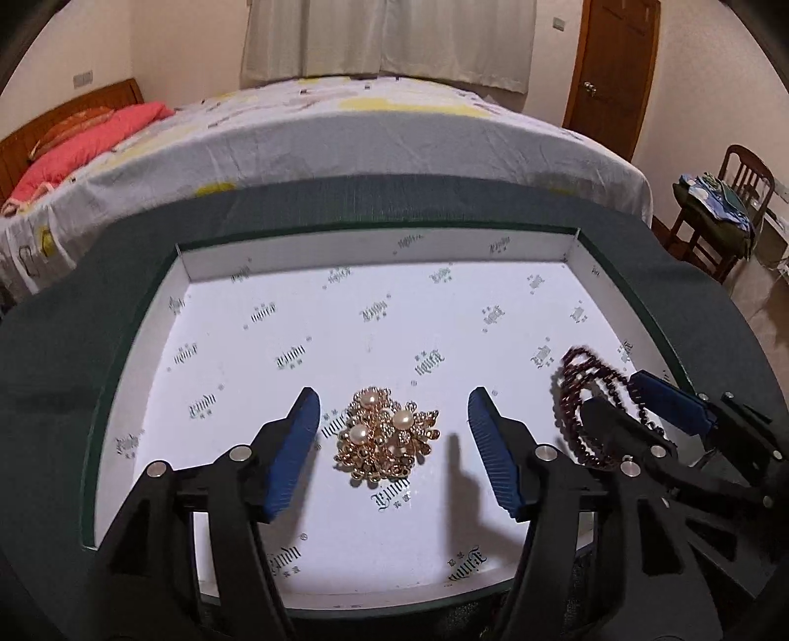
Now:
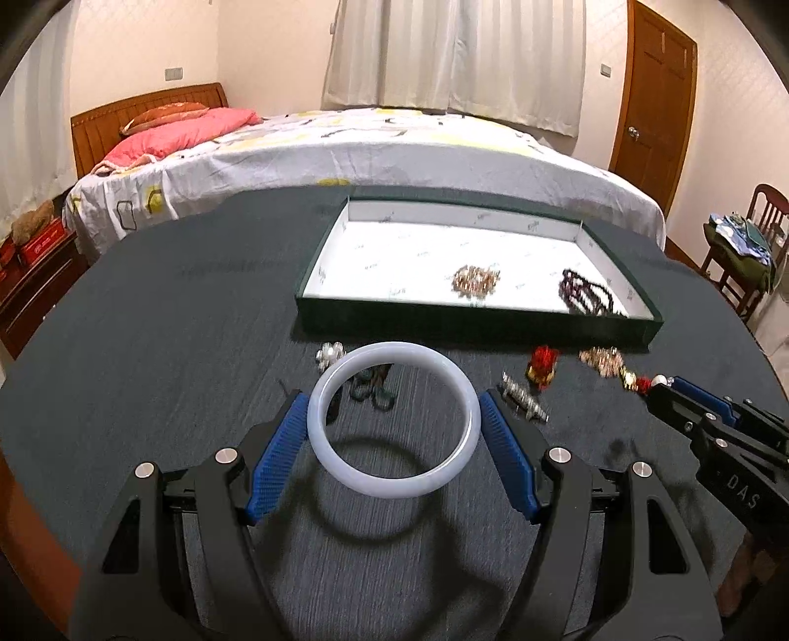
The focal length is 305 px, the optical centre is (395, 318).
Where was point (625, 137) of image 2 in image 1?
[580, 93]
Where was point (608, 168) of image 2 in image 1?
[565, 125]
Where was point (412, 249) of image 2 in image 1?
[273, 347]
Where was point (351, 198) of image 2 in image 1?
[184, 247]
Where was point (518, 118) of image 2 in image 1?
[459, 75]
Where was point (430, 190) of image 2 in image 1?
[339, 181]
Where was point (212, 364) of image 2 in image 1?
out of view
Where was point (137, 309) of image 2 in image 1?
out of view
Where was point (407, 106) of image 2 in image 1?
[333, 73]
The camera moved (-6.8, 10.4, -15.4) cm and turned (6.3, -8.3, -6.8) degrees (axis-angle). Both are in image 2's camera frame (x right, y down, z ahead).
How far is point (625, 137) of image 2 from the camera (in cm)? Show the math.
Match in image 1: (580, 93)
Lens distortion: too large to triangulate
Depth ≈ 144.7 cm
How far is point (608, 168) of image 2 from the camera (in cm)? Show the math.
Match in image 1: (565, 125)
Lens distortion: too large to triangulate
Depth ≈ 166.1 cm
